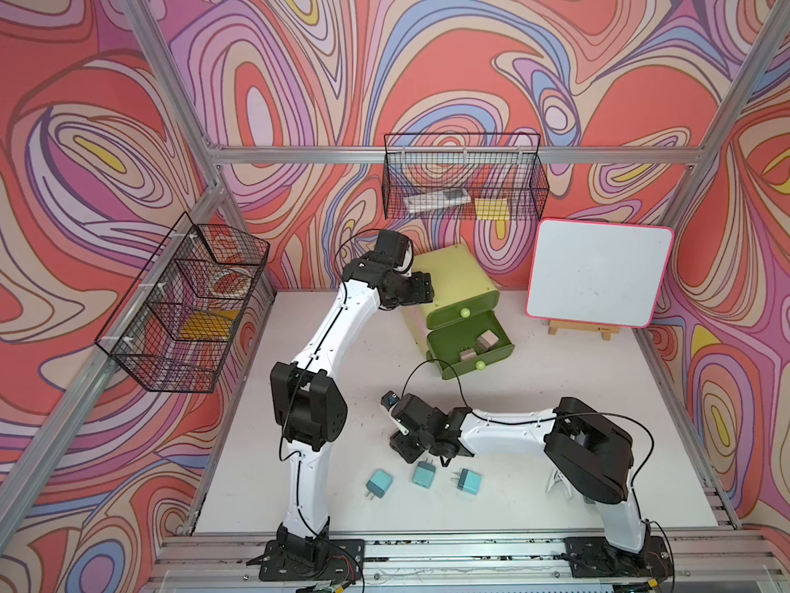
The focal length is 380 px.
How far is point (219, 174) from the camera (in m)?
0.926
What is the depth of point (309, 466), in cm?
58.8
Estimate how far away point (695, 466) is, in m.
0.887
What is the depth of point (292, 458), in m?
0.589
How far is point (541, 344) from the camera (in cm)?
110.4
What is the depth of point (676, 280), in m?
1.033
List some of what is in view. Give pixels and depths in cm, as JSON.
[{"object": "teal plug three", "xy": [469, 481], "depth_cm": 83.6}, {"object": "grey box in back basket", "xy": [430, 201], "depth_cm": 90.8}, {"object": "yellow sponge in back basket", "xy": [498, 205], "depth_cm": 91.9}, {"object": "wooden easel stand", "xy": [554, 326], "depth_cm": 109.8}, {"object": "yellow item in left basket", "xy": [201, 324], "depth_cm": 72.8}, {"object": "teal plug one", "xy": [379, 482], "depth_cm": 83.1}]
